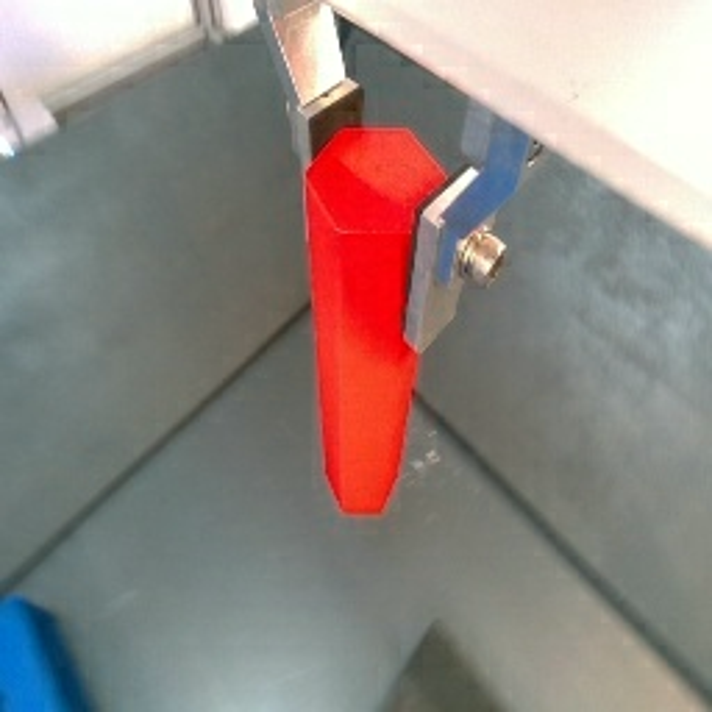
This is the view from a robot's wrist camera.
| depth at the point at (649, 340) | 32.9 centimeters |
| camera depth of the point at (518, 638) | 33.1 centimeters |
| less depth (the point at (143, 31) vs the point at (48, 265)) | the point at (48, 265) |
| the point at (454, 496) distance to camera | 38.2 centimeters |
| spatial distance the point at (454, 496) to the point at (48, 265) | 36.4 centimeters |
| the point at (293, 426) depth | 41.1 centimeters |
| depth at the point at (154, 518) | 36.8 centimeters |
